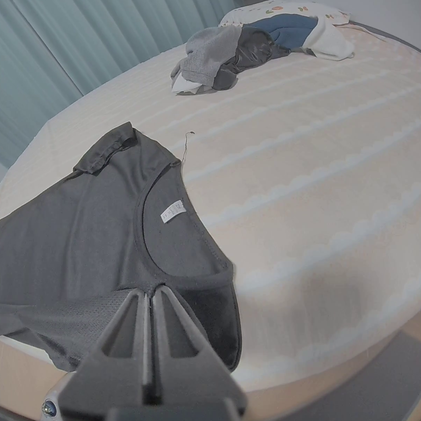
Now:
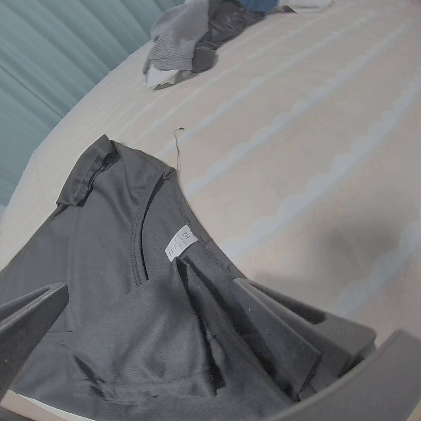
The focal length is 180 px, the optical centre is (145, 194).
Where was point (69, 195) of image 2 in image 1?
[87, 164]
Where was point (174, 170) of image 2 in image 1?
[180, 161]
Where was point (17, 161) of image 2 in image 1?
[29, 126]
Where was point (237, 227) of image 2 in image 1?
[215, 208]
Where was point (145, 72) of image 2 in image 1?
[172, 77]
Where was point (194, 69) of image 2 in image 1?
[215, 86]
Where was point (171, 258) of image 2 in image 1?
[164, 220]
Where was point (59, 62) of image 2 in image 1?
[92, 42]
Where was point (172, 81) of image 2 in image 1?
[194, 91]
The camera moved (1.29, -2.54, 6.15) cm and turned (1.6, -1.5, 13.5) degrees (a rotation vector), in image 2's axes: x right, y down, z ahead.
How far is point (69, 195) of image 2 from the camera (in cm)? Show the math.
Match in image 1: (87, 164)
Lens distortion: small
With the camera's turn undone = (87, 164) rotated by (-1.6, 1.5, -13.5) degrees = (88, 183)
Shift in x = 88 − 69 = 19 px
Pixels from centre = 88 − 145 = -57 px
Depth = (focal length × move right − pixels from centre × move ahead) ÷ shift = (180 × 1.29 − (-57) × 6.15) ÷ 19 = (232.2 − (-350.55)) ÷ 19 = 582.75 ÷ 19 = 30.7 cm
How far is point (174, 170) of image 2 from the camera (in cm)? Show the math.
Match in image 1: (180, 161)
Lens distortion: small
With the camera's turn undone = (180, 161) rotated by (-1.6, 1.5, -13.5) degrees = (177, 158)
Shift in y = 158 − 170 = -12 px
Pixels from centre = 158 − 194 = -36 px
Depth = (focal length × move down − pixels from centre × move ahead) ÷ shift = (180 × (-2.54) − (-36) × 6.15) ÷ (-12) = (-457.2 − (-221.4)) ÷ (-12) = -235.8 ÷ (-12) = 19.7 cm
